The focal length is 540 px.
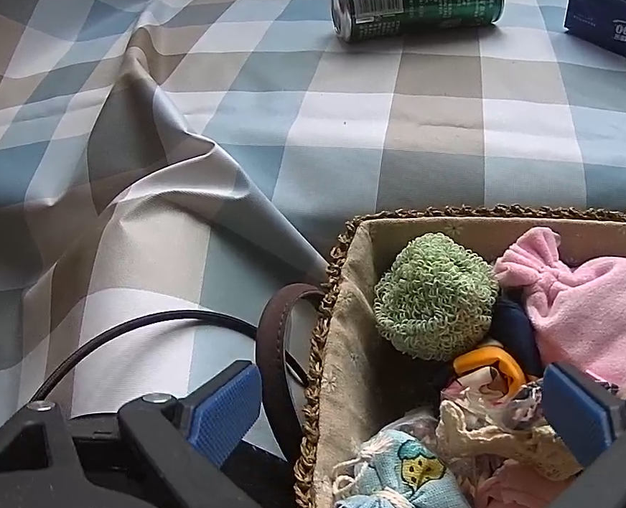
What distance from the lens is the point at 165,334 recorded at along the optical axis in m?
0.232

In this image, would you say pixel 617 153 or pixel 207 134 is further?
pixel 207 134

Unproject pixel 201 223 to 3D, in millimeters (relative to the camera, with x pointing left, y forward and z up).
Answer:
(61, 288, 16)

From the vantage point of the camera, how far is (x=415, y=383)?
0.259m

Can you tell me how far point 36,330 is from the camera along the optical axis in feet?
0.993

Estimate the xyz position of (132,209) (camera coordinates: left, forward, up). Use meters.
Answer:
(0.097, 0.275, 0.023)

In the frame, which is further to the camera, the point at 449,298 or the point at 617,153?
the point at 617,153

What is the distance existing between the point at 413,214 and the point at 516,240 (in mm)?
57

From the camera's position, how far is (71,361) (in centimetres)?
22.6

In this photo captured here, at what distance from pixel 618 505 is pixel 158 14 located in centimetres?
57.3

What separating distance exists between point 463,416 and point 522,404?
0.025 meters

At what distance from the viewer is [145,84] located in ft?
1.118

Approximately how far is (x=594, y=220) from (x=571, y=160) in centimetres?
5.7

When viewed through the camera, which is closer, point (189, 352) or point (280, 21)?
point (189, 352)

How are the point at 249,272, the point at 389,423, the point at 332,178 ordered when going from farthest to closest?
1. the point at 332,178
2. the point at 249,272
3. the point at 389,423

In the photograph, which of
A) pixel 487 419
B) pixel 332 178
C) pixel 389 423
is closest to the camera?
pixel 487 419

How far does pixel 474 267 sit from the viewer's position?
0.254m

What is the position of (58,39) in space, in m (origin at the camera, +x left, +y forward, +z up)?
(0.288, 0.508, 0.228)

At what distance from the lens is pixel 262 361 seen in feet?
0.685

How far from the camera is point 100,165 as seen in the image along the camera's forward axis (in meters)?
0.339

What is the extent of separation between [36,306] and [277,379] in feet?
0.646

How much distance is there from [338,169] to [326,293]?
0.315 ft

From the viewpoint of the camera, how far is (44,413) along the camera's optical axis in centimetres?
9.2
